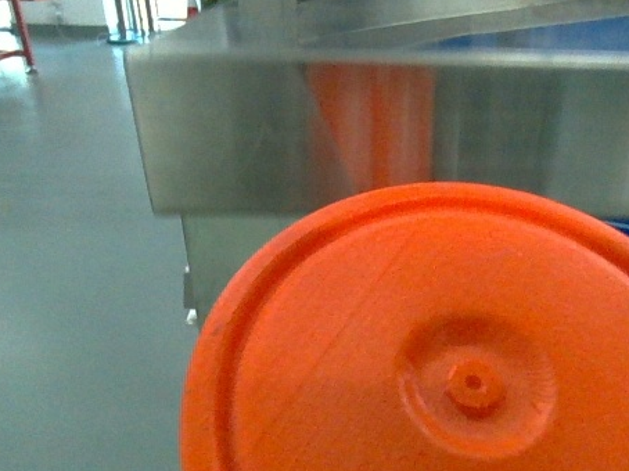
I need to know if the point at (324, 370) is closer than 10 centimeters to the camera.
yes
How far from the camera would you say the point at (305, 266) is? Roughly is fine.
7 centimeters.
